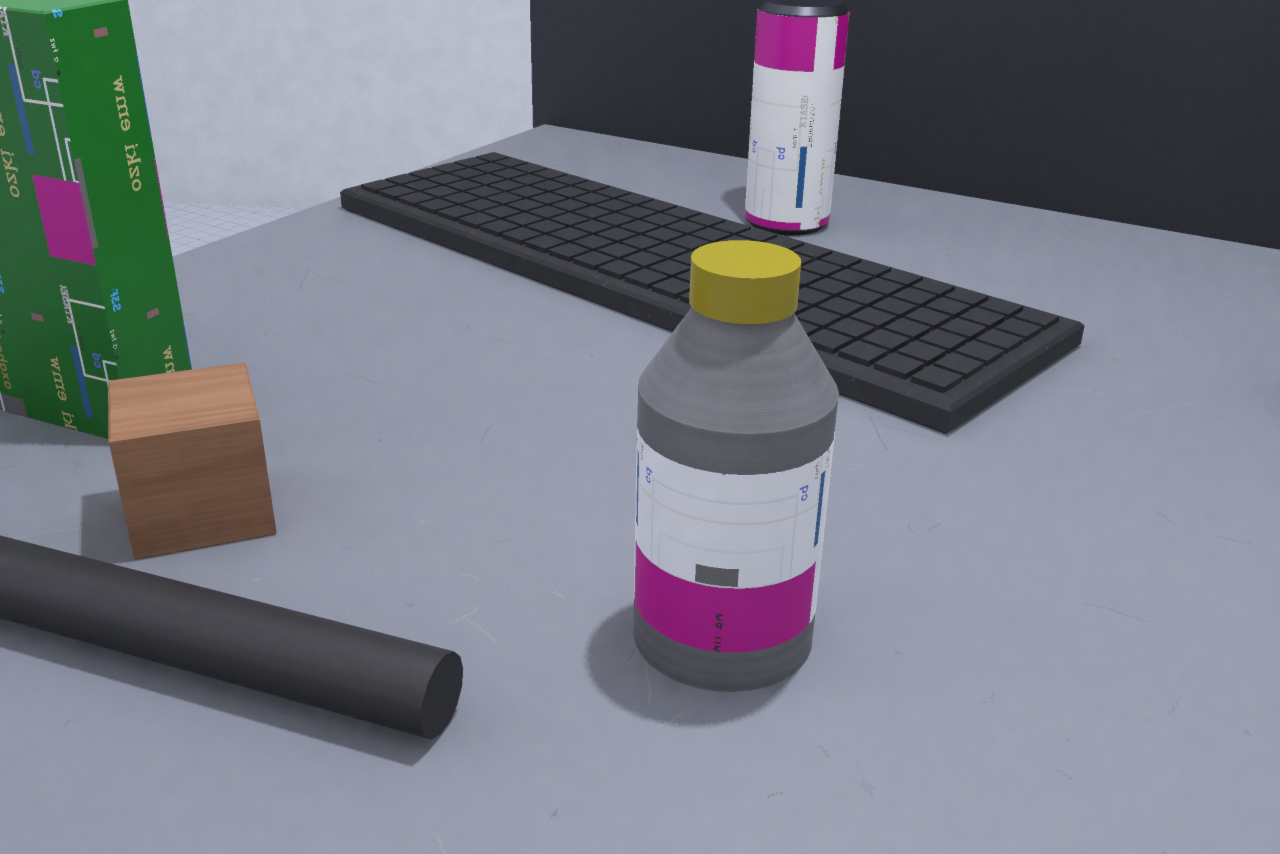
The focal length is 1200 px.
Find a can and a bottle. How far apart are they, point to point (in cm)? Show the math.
Can: at (795, 114), depth: about 69.8 cm
Bottle: at (732, 477), depth: about 32.6 cm
Gap across the image: about 20.6 cm
Depth gap = 69.8 - 32.6 = 37.2 cm
Straight-line distance = sqrt(gap across the image^2 + depth gap^2) = sqrt(20.6^2 + 37.2^2) = 42.5 cm
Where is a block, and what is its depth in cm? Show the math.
Pixel: (189, 459)
Edges: (173, 372), (205, 546)
Apparent size = sqrt((205 - 173)^2 + (546 - 372)^2) = 177 px
Physical size: about 6.5 cm
Distance = focal length * physical size / apparent size = 1200 * 6.5 / 177 = 44.1 cm
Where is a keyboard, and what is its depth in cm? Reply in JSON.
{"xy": [645, 270], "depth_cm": 63.0}
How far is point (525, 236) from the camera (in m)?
0.67
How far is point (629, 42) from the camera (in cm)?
90.0
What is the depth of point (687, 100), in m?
0.90
